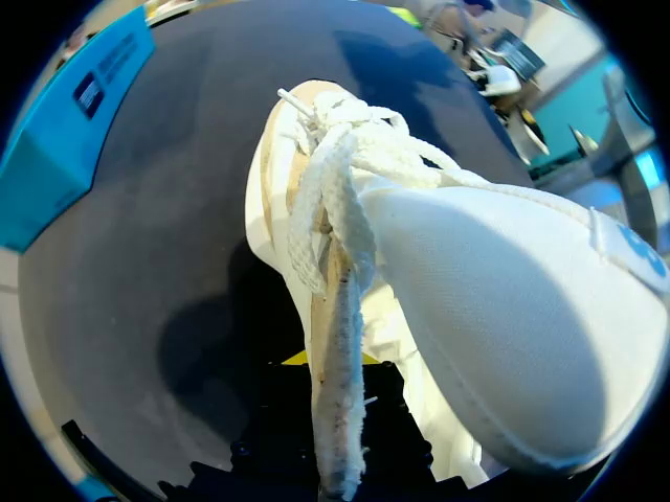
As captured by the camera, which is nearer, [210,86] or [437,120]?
[210,86]

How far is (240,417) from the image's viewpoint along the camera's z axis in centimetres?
12.6

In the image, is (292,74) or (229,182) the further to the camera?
(292,74)

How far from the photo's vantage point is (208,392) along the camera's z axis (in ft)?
0.410

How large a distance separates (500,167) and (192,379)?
0.434 metres

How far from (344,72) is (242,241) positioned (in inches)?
9.57

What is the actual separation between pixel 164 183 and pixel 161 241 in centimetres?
5.3

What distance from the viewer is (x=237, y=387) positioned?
13.1 cm

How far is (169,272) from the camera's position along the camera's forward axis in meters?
0.135

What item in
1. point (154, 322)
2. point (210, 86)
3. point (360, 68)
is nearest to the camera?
point (154, 322)

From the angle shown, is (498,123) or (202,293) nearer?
(202,293)

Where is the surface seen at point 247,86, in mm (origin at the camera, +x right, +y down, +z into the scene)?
(-95, -189, 179)

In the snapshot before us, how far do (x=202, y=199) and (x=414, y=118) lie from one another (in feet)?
0.785

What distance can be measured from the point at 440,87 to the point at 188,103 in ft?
1.178

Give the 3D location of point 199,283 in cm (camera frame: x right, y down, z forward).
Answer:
(-9.7, 2.0, 14.0)

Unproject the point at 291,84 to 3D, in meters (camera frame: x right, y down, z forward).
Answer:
(-0.046, -0.192, 0.189)

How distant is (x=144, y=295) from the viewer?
0.127m

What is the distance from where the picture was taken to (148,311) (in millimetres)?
126

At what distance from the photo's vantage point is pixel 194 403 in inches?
4.70

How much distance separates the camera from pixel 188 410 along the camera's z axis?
11.6cm

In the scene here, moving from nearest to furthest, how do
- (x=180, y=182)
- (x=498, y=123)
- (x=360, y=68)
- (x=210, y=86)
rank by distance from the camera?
(x=180, y=182) → (x=210, y=86) → (x=360, y=68) → (x=498, y=123)

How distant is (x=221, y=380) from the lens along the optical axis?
13.0 centimetres

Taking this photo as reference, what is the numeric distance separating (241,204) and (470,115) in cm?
35.5
